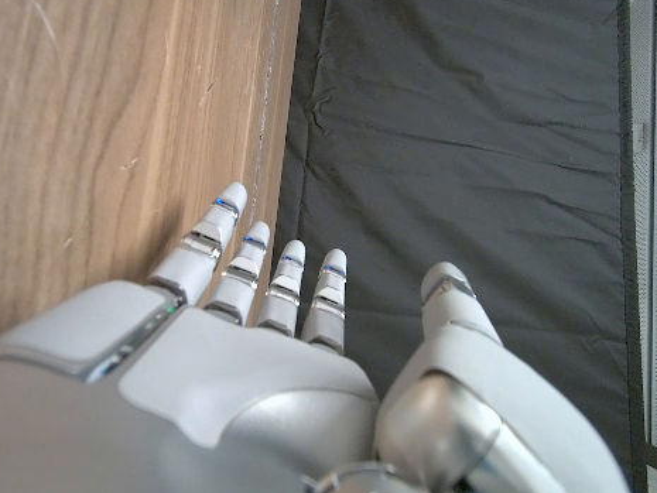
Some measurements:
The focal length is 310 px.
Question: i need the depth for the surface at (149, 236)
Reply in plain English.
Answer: From where the picture was taken, the surface at (149, 236) is about 152 mm away.

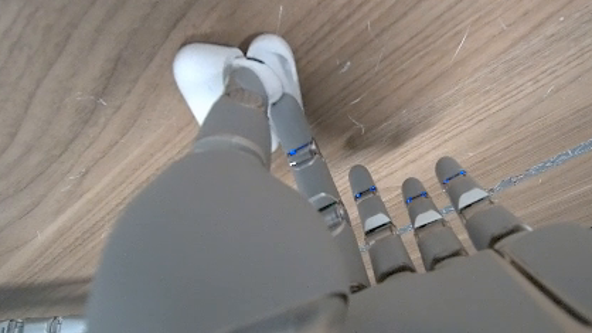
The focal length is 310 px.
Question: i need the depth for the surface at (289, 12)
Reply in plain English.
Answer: From where the picture was taken, the surface at (289, 12) is about 148 mm away.

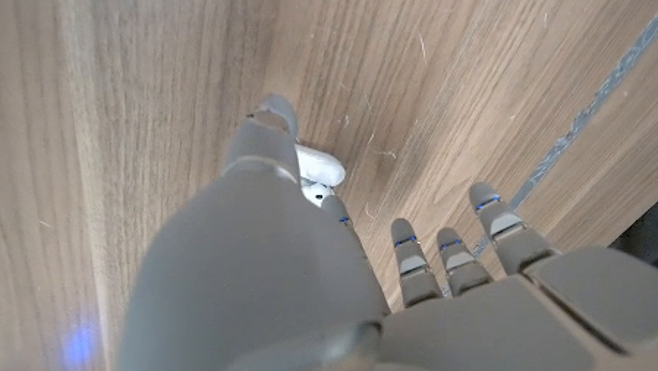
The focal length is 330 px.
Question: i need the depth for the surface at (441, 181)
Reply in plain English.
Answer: From where the picture was taken, the surface at (441, 181) is about 278 mm away.

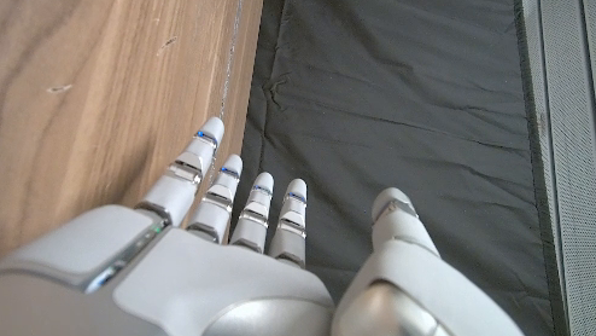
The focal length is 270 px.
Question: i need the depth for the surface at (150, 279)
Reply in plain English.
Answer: From where the picture was taken, the surface at (150, 279) is about 56 mm away.

